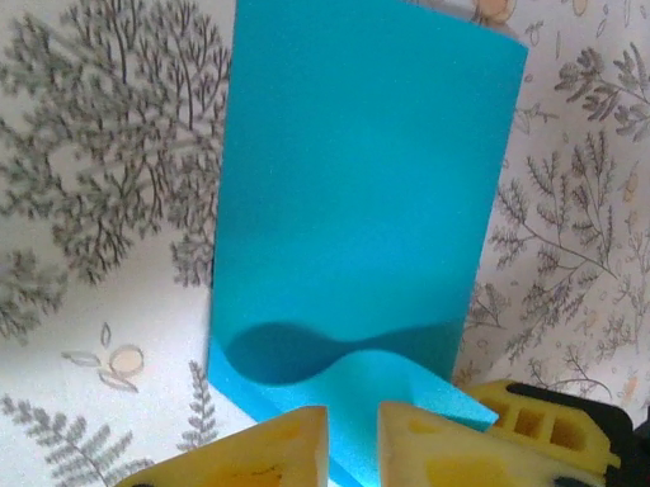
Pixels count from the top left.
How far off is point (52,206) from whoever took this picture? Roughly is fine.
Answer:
0.10 m
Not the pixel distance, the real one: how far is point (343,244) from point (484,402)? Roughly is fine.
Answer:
0.08 m
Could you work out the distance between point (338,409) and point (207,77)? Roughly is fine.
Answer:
0.09 m
